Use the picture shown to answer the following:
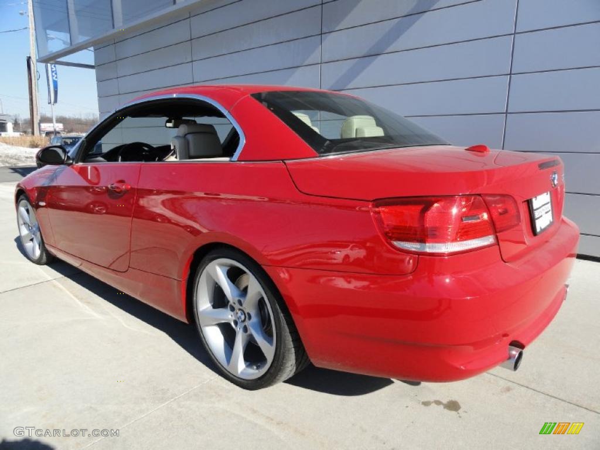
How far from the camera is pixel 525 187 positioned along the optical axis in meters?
1.79

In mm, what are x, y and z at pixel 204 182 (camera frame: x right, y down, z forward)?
(-482, -215, 2168)

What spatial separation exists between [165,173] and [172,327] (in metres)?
1.12

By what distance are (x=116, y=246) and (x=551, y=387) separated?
2654mm

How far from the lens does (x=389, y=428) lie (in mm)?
1888

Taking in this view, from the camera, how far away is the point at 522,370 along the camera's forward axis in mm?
2371

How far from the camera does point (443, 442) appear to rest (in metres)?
1.80

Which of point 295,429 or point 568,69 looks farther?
point 568,69

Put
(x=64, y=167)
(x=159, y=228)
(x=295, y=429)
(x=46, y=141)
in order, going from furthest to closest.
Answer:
(x=46, y=141) > (x=64, y=167) > (x=159, y=228) > (x=295, y=429)

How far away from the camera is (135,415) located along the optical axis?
2.00 meters

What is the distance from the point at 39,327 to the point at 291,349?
200 cm

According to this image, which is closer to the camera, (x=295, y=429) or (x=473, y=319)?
(x=473, y=319)

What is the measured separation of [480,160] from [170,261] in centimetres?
167

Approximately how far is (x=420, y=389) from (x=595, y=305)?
1.99 m

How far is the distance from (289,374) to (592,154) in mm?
4536

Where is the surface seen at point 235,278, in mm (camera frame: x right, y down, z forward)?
(-332, 278, 2219)

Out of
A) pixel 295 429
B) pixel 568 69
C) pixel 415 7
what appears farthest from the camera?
pixel 415 7

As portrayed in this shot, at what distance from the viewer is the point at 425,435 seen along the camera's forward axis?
1849 millimetres

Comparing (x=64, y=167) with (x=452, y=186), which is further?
(x=64, y=167)

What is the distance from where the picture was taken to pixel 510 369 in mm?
1661

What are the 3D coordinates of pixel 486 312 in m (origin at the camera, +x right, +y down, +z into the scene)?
(0.66, 0.31, 1.52)

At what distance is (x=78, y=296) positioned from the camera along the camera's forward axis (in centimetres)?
347

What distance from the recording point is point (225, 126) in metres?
3.52
